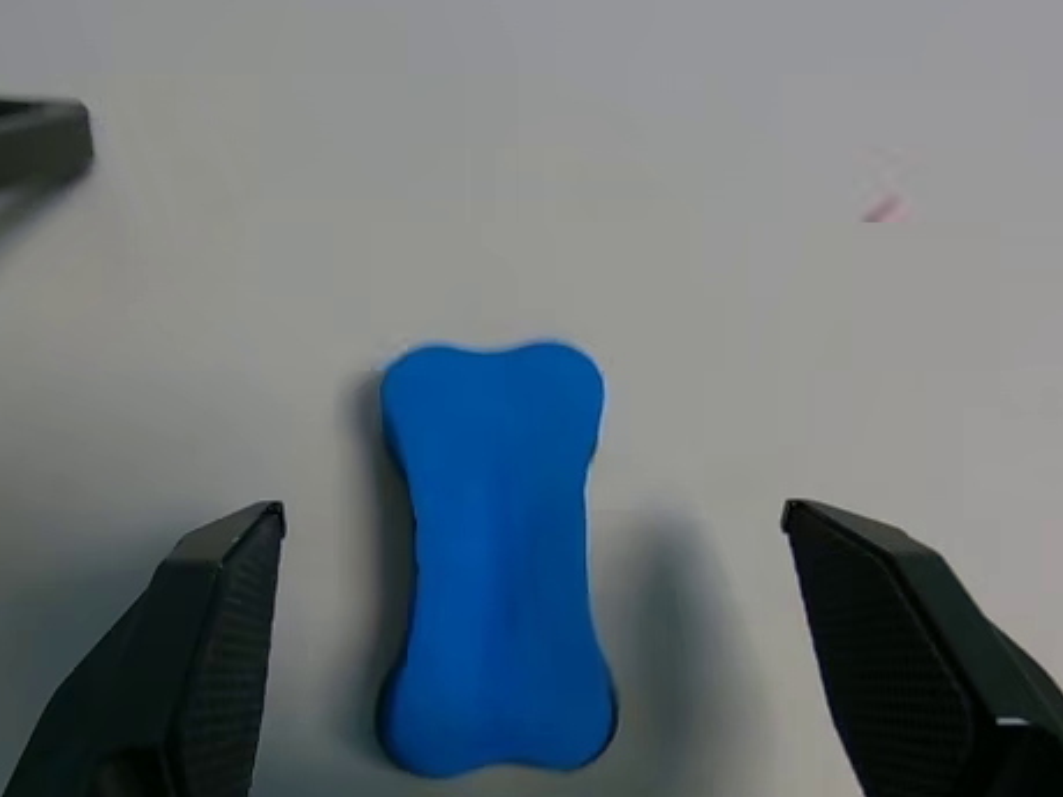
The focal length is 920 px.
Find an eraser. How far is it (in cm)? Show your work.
Location: (499, 559)
Opposite edges: (484, 350), (499, 765)
Size in the image = sqrt((499 - 484)**2 + (765 - 350)**2) = 415 px
Real size ~ 7.2 cm
Distance = focal length * real size / size in the image = 920 * 7.2 / 415 = 16.0 cm
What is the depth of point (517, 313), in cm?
17.9
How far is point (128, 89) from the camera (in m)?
0.182
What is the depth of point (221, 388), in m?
0.170
